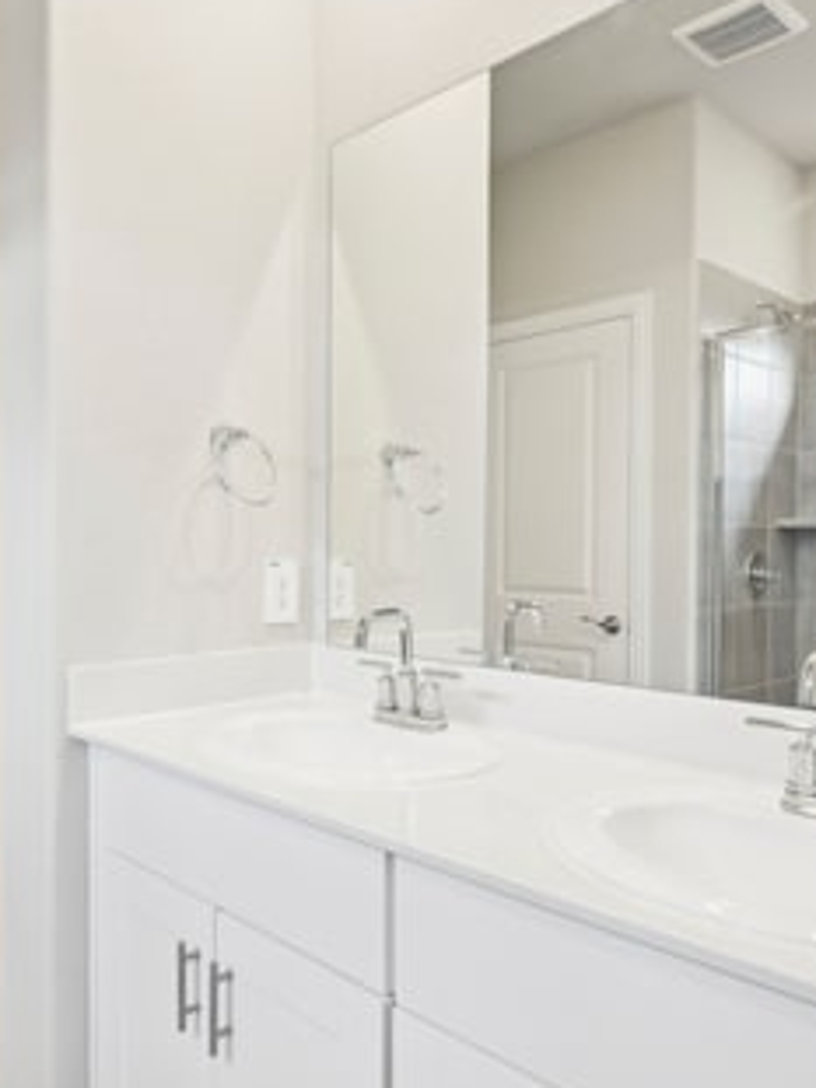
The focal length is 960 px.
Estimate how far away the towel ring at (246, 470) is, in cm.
183.8
